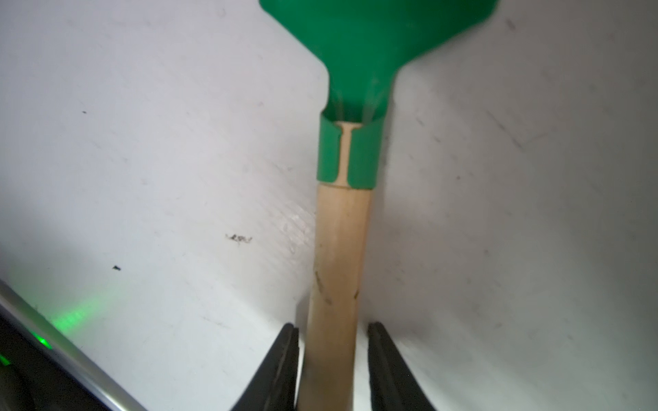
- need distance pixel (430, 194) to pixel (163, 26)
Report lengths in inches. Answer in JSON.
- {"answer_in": 4.1}
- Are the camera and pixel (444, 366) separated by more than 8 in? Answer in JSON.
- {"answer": false}
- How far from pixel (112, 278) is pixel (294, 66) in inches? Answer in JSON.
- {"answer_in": 4.8}
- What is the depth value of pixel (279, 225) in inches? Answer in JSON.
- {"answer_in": 3.5}
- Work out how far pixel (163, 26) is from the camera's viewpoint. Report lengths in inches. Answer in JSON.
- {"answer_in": 3.0}
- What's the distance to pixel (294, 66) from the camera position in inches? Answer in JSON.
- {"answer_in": 2.9}
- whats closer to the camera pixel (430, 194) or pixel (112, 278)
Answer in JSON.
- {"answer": "pixel (430, 194)"}
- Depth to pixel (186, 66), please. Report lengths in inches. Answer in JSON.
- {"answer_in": 3.1}
